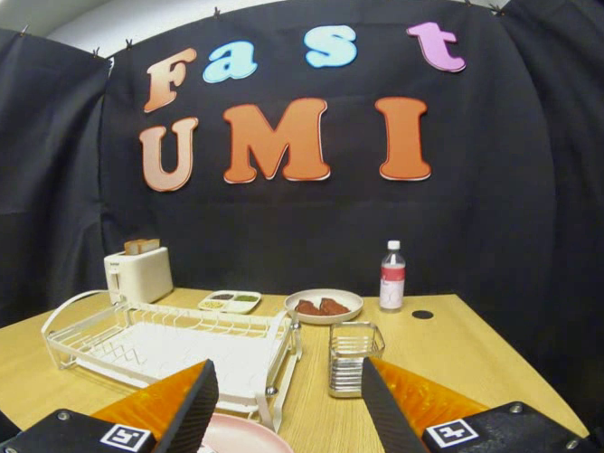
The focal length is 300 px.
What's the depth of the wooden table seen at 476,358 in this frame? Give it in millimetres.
391 mm
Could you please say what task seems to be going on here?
Possibly handling dishes or food; it's not certain.
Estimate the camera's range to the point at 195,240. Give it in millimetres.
948 mm
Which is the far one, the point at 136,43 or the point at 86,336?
the point at 136,43
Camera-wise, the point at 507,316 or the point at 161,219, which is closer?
the point at 507,316
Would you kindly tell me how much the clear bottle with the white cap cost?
Sorry, the photo can't show its price.
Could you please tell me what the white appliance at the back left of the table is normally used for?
Toasting slices of bread.
